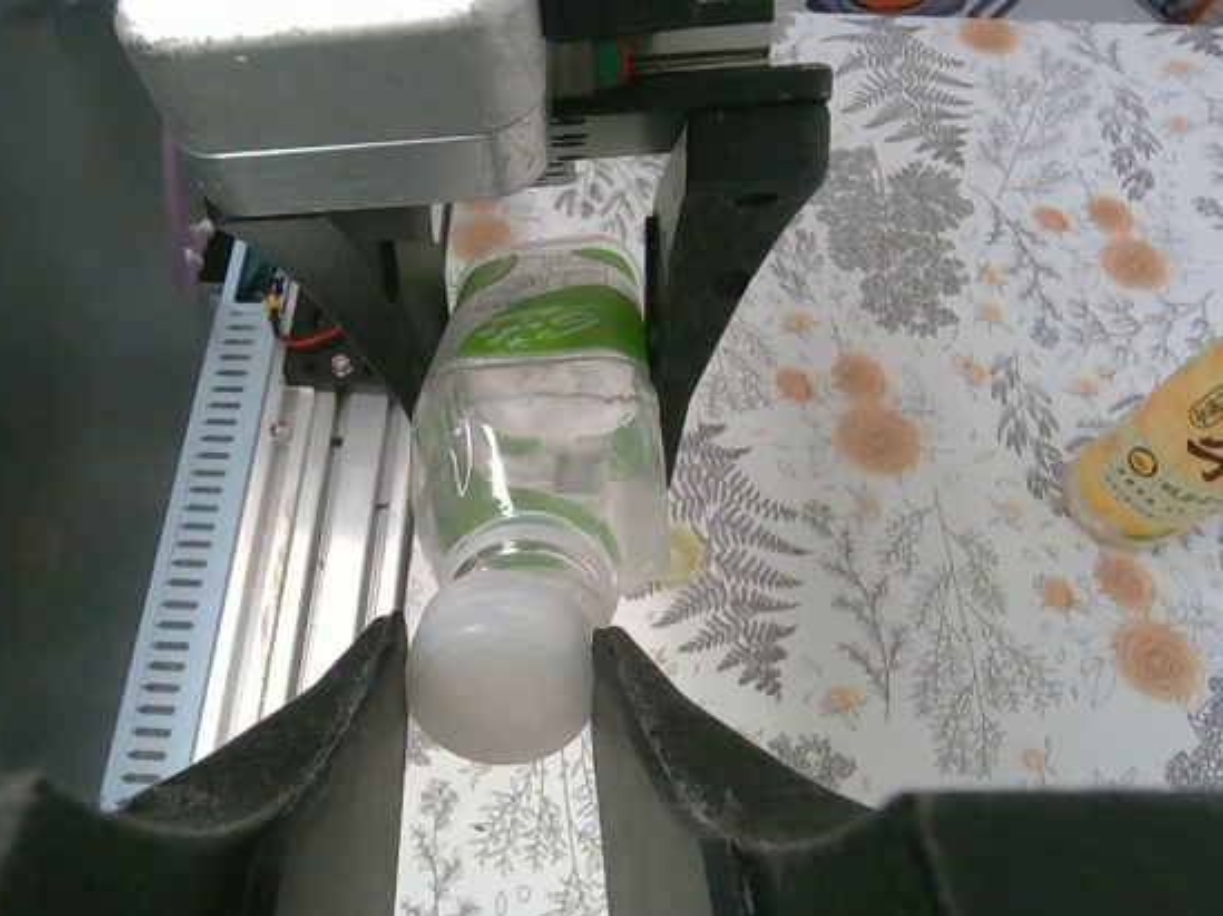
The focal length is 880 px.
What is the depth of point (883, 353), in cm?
51.5
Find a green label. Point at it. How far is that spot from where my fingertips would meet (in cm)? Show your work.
Where the fingertips would meet: at (504, 644), depth ≈ 14.9 cm
Green label: at (582, 317), depth ≈ 20.0 cm
Ahead = object depth - fingertip depth = 20.0 - 14.9 = 5.1 cm
Right of the fingertips ≈ 1.7 cm
Down from the fingertips ≈ -6.8 cm
Total distance = √(ahead² + right² + down²) = √(5.1² + 1.7² + (-6.8)²) = 8.7 cm
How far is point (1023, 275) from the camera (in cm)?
53.8
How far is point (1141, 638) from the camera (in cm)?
44.0
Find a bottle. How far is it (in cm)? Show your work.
Position in the image: (537, 473)
Opposite edges: (416, 499), (667, 503)
Apparent size = √((667 - 416)² + (503 - 499)²) = 251 px
Actual size ≈ 5.3 cm
Distance = focal length · actual size / apparent size = 880 · 5.3 / 251 = 18.6 cm
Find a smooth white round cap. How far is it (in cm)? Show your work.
Position in the image: (497, 667)
Opposite edges: (500, 571), (500, 763)
Apparent size = 763 - 571 = 192 px
Actual size ≈ 3.2 cm
Distance = focal length · actual size / apparent size = 880 · 3.2 / 192 = 14.7 cm
